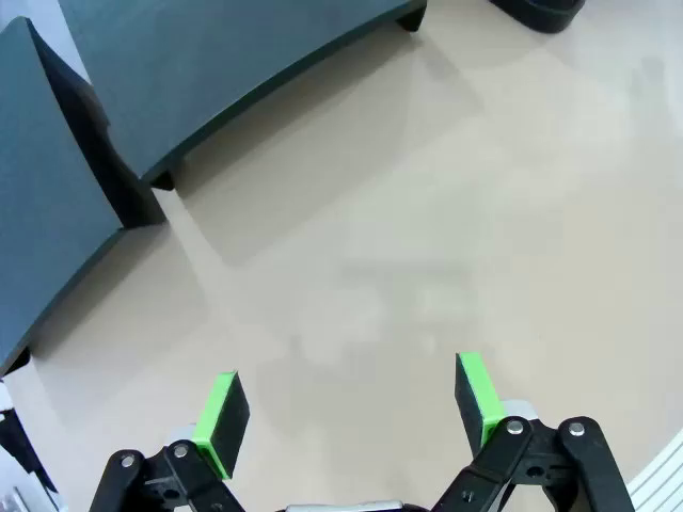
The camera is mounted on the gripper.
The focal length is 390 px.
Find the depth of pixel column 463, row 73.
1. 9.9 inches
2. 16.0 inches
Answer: 1
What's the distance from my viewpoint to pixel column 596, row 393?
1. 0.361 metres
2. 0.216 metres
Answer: 2
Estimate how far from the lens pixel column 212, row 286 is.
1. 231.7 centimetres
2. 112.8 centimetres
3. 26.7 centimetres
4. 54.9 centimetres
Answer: 3
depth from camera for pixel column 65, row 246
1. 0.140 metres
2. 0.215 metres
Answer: 2
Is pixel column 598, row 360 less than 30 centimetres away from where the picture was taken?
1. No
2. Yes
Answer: 2
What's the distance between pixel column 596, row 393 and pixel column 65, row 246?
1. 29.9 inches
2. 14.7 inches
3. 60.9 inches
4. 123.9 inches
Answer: 2
